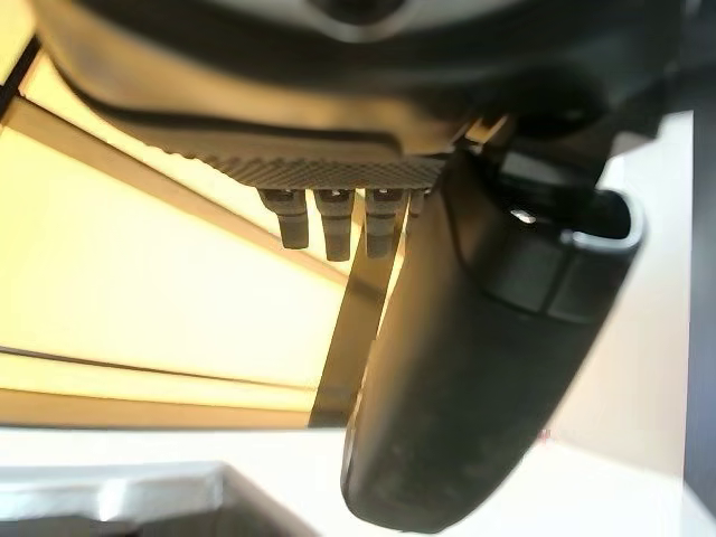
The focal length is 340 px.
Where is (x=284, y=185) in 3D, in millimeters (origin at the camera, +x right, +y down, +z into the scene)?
(-22, -24, 86)

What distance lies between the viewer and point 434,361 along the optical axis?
0.06 metres

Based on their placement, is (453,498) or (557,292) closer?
(557,292)

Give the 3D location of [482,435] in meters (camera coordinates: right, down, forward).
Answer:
(0.022, 0.031, 0.069)

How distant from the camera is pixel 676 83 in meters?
0.05

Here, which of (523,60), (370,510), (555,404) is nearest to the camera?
(523,60)

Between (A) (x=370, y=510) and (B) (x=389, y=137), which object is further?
(A) (x=370, y=510)

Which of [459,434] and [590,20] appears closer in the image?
[590,20]

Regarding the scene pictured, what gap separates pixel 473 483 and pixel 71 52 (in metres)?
0.10

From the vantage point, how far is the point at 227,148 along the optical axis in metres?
0.07

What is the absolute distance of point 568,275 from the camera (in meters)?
0.05

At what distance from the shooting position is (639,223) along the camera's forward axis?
0.05m

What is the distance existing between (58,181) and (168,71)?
403 mm

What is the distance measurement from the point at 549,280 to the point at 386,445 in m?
0.05

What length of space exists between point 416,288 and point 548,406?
0.111 ft

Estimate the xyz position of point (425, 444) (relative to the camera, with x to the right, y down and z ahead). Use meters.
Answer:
(0.011, 0.035, 0.073)

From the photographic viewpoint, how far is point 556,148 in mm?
55

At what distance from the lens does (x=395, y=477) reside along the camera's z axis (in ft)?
0.27

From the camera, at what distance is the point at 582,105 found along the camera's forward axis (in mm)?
51

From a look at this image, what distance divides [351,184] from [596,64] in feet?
0.17

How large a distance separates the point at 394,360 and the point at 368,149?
0.140ft

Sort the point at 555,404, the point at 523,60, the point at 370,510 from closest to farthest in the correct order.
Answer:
the point at 523,60, the point at 555,404, the point at 370,510

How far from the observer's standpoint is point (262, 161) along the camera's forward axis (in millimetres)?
71
